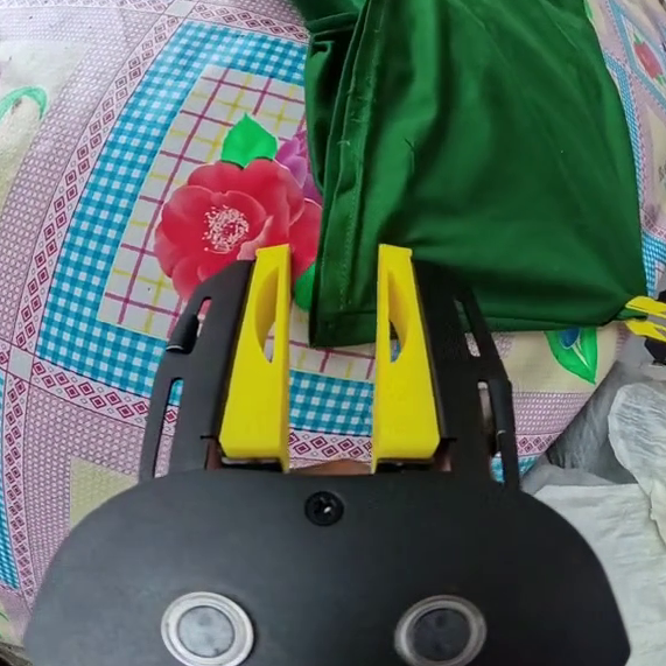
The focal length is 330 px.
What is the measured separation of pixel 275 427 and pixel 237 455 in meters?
0.01

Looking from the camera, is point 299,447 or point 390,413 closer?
point 390,413

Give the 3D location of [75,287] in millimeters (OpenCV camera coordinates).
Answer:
(-129, -16, 135)

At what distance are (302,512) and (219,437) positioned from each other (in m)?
0.03

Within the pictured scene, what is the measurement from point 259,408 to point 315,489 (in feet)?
0.08

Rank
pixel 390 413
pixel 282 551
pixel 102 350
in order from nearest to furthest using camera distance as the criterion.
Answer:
1. pixel 282 551
2. pixel 390 413
3. pixel 102 350

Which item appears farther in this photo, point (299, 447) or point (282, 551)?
point (299, 447)

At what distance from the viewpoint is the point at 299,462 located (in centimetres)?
18.7

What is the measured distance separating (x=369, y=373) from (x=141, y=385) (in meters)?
0.12

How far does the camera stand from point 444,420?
7.4 cm

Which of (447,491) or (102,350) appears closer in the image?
(447,491)

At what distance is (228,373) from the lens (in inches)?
3.19

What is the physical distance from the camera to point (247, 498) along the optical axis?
55 mm

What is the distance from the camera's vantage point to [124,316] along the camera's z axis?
14.5cm

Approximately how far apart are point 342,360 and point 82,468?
0.524 ft

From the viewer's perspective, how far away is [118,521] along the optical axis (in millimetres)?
50

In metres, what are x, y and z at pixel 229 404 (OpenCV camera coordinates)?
(-0.024, 0.017, 0.076)

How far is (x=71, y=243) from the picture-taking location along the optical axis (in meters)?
0.13

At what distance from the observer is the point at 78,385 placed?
5.60 inches

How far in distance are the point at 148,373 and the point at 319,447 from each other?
10.1 centimetres

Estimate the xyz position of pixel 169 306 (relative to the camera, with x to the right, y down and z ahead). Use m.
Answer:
(-0.081, -0.011, 0.152)

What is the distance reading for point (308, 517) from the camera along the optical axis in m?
0.05

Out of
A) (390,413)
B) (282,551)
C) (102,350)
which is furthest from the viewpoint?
(102,350)
